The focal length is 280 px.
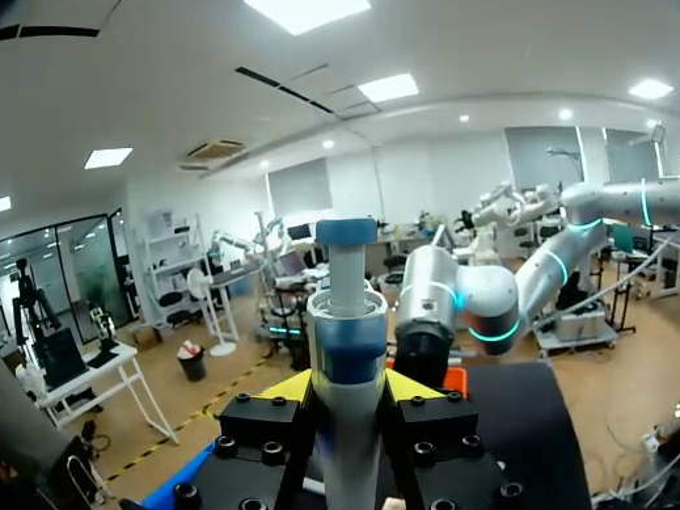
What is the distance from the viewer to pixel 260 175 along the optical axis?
20.125 feet

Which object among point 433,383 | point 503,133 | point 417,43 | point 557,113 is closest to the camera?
point 433,383

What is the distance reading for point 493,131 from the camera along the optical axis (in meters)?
4.313

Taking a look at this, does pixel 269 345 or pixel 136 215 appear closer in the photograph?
pixel 269 345

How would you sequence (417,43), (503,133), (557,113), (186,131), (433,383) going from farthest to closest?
(503,133) > (557,113) > (186,131) > (417,43) > (433,383)

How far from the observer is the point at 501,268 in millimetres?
405

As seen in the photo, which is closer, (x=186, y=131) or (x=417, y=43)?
(x=417, y=43)

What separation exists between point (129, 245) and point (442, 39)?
5.103m

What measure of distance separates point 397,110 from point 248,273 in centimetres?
291.0

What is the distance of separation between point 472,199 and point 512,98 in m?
2.253

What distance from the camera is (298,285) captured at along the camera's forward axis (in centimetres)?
218.7

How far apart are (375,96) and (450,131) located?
2455 millimetres

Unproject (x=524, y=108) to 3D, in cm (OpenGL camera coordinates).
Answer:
(272.4, 223.8, -304.9)

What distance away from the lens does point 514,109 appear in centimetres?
317.2

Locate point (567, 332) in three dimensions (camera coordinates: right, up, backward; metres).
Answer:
(1.775, -0.580, -1.566)

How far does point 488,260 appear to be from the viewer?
1.821 meters

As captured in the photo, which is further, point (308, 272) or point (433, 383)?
point (308, 272)

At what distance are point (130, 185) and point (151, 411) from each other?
3641 millimetres

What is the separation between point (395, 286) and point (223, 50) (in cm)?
313.5

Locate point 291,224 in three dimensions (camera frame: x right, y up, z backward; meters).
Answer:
(-1.110, 0.694, -6.308)

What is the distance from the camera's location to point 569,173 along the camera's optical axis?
382.8 centimetres

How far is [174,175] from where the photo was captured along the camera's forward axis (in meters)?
4.335

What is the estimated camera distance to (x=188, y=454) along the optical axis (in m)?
1.259
